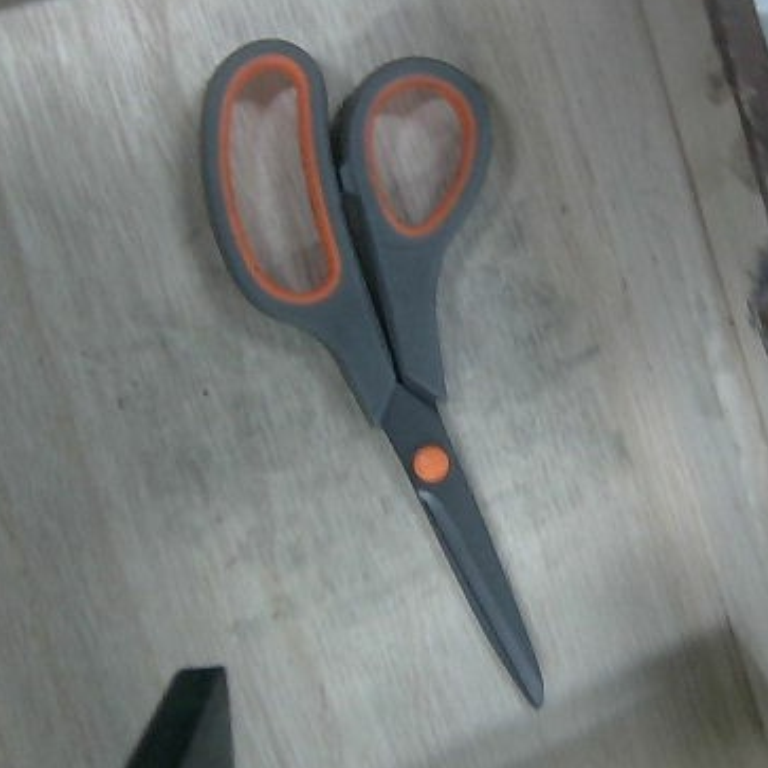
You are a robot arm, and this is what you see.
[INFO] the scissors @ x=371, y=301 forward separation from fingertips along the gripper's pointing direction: 4.4 in
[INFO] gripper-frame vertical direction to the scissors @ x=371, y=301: Up
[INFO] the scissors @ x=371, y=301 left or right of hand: Left
